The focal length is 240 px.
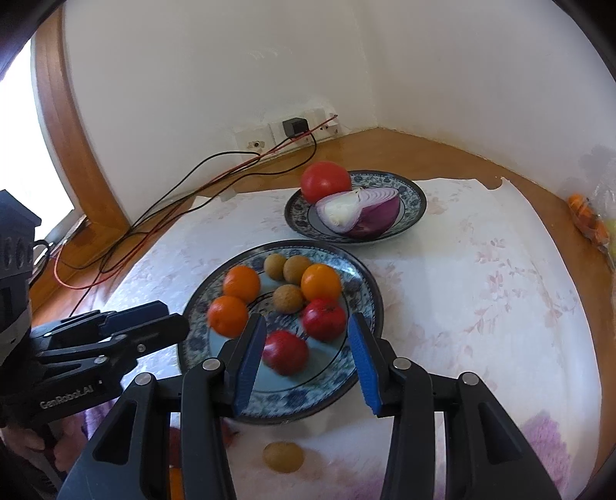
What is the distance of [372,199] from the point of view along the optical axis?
0.20 meters

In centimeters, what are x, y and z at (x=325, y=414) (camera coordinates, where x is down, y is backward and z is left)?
(10.1, -13.0, -1.2)

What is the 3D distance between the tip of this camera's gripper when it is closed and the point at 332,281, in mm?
54

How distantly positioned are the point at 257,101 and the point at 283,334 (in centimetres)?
53.6

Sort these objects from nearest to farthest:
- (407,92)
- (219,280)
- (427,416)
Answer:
1. (427,416)
2. (219,280)
3. (407,92)

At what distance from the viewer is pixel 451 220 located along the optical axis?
0.771 feet

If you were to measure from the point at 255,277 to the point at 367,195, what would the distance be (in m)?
0.13

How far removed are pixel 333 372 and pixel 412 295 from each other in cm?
9.1

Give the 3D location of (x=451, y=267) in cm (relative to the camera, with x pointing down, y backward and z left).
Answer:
(0.7, -19.0, -13.3)

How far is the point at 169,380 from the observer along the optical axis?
6.9cm

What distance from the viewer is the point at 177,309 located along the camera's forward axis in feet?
0.76

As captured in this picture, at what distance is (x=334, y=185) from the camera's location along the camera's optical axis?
27.3cm

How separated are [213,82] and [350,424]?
620 mm

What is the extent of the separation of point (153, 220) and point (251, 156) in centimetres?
28.6

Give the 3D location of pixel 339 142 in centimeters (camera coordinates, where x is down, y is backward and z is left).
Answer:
(-30.4, -55.6, -8.3)

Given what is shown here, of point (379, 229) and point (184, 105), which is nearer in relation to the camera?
point (379, 229)

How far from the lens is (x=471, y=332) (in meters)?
0.14

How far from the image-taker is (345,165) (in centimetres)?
42.4

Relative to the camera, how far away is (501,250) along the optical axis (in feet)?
0.59

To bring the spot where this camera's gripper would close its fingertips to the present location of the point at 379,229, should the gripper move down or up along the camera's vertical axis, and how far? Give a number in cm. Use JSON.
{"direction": "up", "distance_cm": 6.5}

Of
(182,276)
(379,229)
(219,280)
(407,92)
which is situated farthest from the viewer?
(407,92)

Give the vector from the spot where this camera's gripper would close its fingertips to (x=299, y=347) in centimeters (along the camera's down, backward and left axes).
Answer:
(2.0, -1.7, 0.6)

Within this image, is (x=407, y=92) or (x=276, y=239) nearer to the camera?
(x=276, y=239)

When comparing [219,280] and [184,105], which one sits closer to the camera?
[219,280]

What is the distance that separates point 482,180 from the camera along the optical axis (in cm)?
30.1

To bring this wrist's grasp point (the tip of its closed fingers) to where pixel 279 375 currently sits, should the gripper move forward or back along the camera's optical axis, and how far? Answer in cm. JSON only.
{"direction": "forward", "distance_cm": 2.5}

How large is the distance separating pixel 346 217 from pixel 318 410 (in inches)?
6.08
